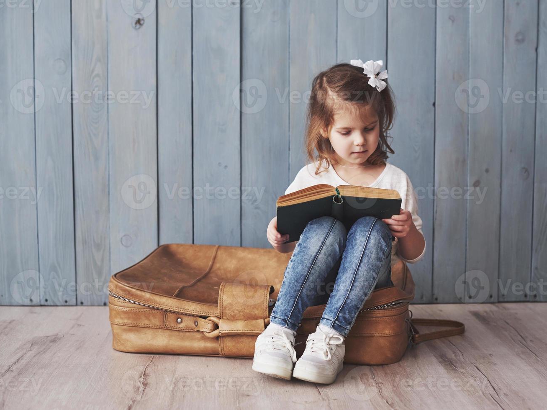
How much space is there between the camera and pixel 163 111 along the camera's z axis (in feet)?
5.88

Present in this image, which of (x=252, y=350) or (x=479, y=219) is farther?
(x=479, y=219)

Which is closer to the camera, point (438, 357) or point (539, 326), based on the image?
point (438, 357)

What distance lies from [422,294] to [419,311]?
99mm

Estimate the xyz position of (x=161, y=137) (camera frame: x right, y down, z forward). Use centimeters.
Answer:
(-40, -24, 180)

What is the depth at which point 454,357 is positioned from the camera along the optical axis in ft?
4.39

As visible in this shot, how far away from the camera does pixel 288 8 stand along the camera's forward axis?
177 centimetres

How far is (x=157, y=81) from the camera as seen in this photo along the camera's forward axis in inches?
70.2

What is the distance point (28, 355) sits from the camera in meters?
1.35

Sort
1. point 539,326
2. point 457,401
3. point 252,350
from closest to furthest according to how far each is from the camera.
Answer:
point 457,401, point 252,350, point 539,326

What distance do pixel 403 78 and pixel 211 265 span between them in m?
0.94

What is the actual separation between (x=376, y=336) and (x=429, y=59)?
1.03 metres

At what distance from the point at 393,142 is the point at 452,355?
77 centimetres

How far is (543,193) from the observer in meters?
1.83

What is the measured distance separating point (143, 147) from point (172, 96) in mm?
205

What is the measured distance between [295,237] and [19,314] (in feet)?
3.40

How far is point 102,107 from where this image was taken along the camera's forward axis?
5.85ft

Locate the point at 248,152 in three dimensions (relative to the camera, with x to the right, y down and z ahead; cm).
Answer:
(-9, -19, 182)

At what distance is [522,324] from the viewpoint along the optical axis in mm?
1604

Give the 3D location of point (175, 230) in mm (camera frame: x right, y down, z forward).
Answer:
(-355, 92, 1842)

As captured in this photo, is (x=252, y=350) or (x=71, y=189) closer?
(x=252, y=350)

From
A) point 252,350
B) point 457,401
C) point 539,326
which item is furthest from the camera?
point 539,326

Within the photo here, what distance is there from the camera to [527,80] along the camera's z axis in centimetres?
180
